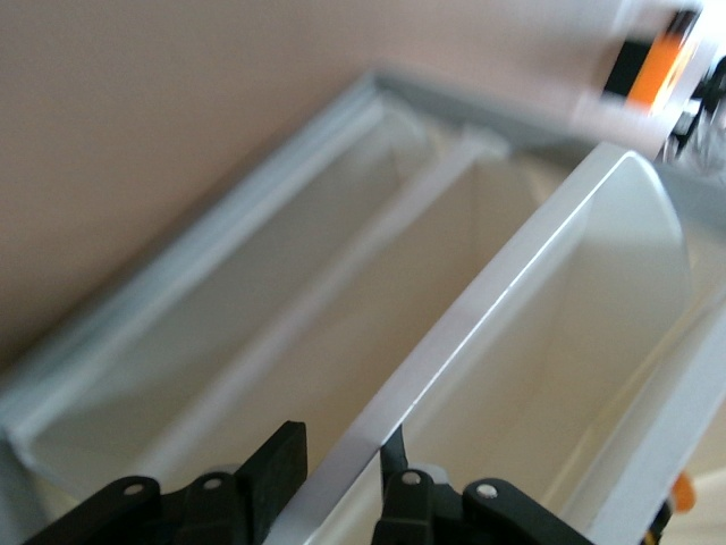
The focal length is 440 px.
Query: Say which is more distant from the camera: the surface at (x=648, y=457) or the surface at (x=177, y=198).
Result: My answer is the surface at (x=177, y=198).
Query: Need to know the nearer one: the surface at (x=614, y=208) or the surface at (x=497, y=122).
Result: Going with the surface at (x=614, y=208).
Query: What is the true 3D distance from the surface at (x=497, y=122) to the surface at (x=611, y=84)?
Result: Best guess: 465 mm.
Query: Please report the distance between the lens and the surface at (x=376, y=227).
Result: Depth: 255 mm.
Query: What's the range from the camera to the surface at (x=326, y=187)?
Result: Close to 265 mm.
